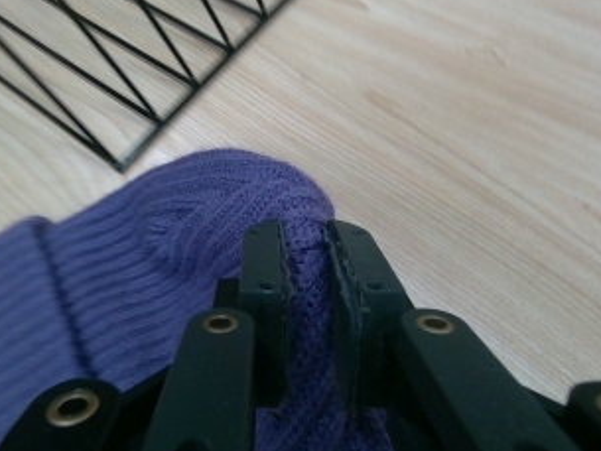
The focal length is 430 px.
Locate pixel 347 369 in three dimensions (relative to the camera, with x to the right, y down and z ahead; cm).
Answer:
(0.9, 2.8, 8.3)

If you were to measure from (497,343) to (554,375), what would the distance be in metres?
0.023

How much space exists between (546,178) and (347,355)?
0.566ft

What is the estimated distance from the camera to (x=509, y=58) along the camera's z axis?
23.8 cm

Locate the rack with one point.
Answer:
(97,52)

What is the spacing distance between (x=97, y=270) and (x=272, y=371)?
0.128m

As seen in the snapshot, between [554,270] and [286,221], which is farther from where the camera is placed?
[554,270]

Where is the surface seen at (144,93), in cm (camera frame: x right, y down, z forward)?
(-8.9, -7.6, 23.9)

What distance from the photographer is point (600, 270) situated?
19.3cm

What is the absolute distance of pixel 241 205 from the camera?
138 mm

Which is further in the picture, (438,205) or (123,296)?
(438,205)

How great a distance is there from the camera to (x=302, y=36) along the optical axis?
0.820 ft

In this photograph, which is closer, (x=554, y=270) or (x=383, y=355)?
(x=383, y=355)

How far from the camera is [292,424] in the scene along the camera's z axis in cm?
9.2

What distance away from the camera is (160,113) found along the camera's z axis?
9.16 inches

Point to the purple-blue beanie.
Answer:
(144,278)

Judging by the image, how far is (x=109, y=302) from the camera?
0.172 metres

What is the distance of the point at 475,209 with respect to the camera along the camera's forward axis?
0.206 m

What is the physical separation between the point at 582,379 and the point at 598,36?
0.591 ft
